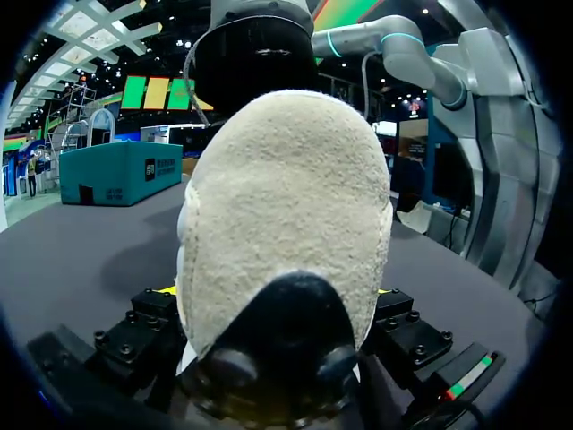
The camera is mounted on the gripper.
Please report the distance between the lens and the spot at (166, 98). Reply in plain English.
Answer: Around 3.53 meters.
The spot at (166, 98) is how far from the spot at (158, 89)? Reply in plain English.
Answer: 0.45 meters or so.
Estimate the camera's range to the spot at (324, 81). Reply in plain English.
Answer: It's roughly 2.01 meters from the lens.
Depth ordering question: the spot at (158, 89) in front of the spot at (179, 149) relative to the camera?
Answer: No.
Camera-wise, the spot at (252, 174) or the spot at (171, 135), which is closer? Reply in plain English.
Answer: the spot at (252, 174)
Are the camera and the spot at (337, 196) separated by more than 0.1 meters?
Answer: No.
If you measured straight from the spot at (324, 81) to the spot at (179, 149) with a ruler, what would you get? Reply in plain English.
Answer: That's roughly 2.29 meters.
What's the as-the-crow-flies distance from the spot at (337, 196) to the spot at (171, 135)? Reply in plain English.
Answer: It's about 4.87 meters.
